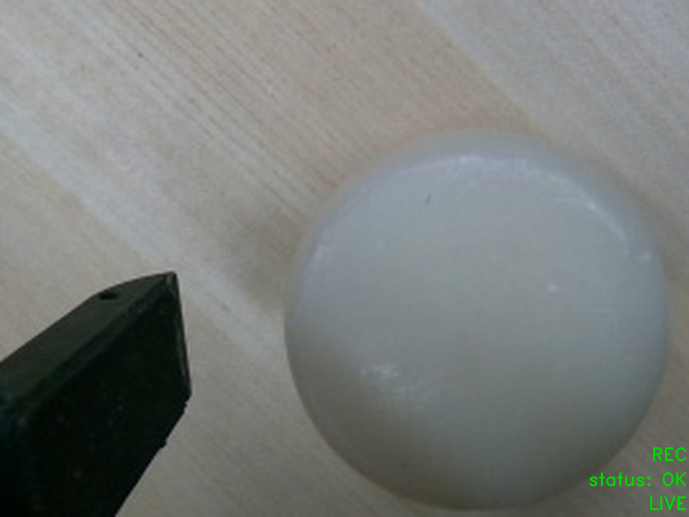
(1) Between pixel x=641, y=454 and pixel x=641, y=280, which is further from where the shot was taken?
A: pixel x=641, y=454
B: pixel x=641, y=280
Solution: A
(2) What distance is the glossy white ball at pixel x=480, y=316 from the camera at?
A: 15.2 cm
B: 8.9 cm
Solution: B
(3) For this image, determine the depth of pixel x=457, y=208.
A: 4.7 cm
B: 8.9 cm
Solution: B
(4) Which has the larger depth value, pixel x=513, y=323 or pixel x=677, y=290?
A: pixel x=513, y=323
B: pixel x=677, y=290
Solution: B
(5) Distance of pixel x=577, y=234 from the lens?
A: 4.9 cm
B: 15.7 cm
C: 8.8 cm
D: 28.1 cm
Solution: C
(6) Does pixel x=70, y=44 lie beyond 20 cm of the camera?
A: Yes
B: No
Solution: B
